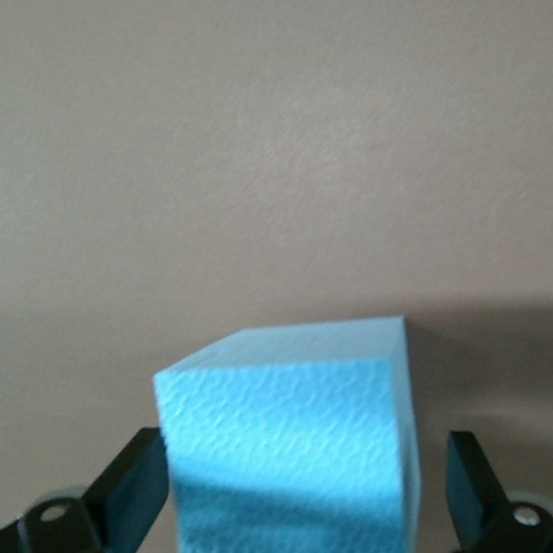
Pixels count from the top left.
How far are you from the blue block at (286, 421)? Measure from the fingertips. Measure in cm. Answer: Roughly 4.0 centimetres.
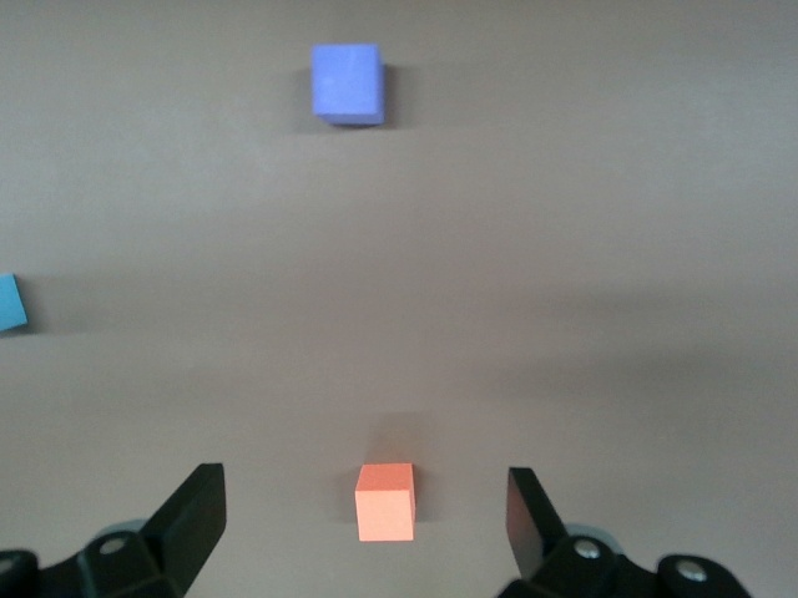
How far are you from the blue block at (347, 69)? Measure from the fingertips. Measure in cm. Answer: Roughly 38.8 centimetres.
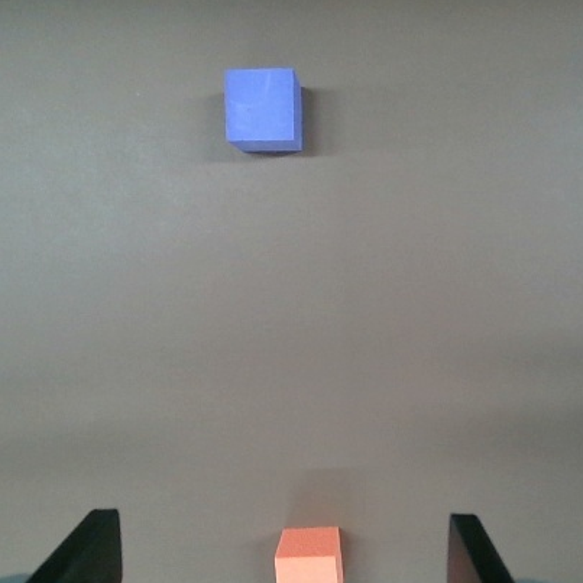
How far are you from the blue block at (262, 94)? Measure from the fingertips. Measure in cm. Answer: Roughly 40.4 centimetres.
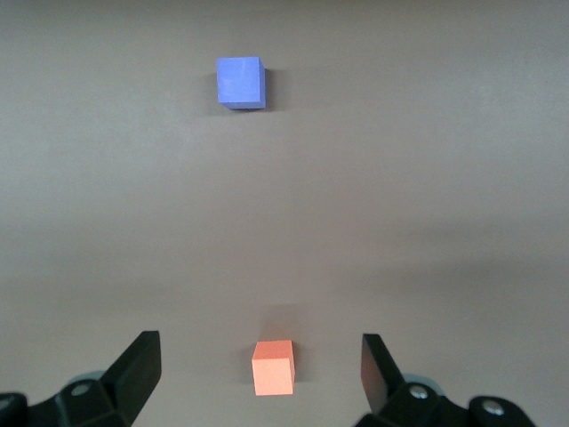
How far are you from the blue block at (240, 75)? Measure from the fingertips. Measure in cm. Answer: Roughly 40.3 centimetres.
